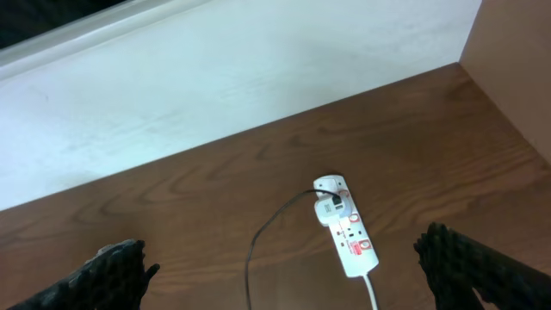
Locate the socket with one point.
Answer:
(349,230)

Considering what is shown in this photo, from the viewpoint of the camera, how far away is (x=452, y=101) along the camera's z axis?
0.668 m

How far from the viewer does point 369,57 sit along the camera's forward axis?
25.33 inches

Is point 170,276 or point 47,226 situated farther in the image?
point 47,226

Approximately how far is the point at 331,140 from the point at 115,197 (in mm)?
593

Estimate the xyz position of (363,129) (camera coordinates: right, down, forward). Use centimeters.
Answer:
(22.3, -5.9, 68.5)

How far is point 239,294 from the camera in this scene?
0.563 m

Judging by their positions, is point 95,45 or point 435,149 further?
point 435,149

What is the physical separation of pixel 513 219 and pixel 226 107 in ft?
2.067

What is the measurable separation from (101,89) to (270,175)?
0.407m

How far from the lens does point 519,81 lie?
55.6cm

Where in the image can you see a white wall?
(216, 78)

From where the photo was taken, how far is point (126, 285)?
83 millimetres

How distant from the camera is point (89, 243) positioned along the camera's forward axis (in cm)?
70.3

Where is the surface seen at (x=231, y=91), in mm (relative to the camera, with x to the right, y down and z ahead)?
(-95, -142, 642)

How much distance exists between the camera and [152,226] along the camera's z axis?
68.5 cm

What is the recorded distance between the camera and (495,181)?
1.834ft

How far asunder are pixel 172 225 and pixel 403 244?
0.514m

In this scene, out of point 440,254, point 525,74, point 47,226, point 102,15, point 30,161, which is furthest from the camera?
point 47,226
